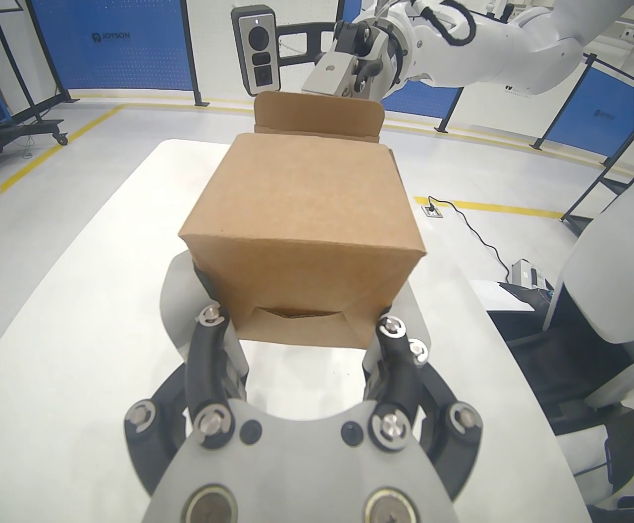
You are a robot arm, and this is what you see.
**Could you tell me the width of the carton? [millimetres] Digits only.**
81

